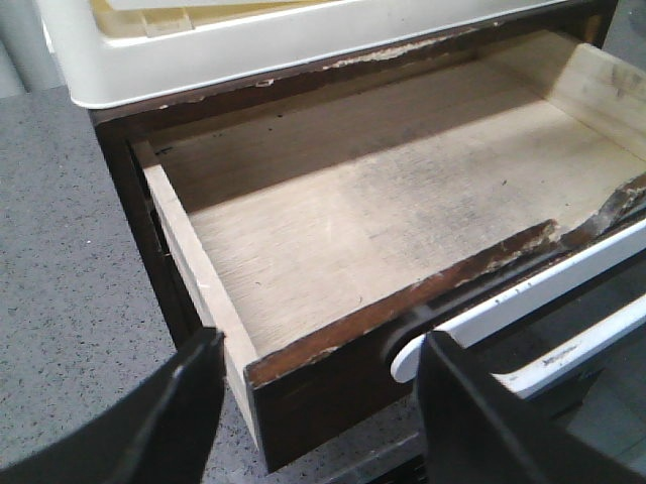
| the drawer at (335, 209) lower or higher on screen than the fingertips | higher |
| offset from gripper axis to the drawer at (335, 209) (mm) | right 10, down 29 |
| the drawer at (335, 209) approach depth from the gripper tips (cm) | 19.4 |
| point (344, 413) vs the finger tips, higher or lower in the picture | lower |
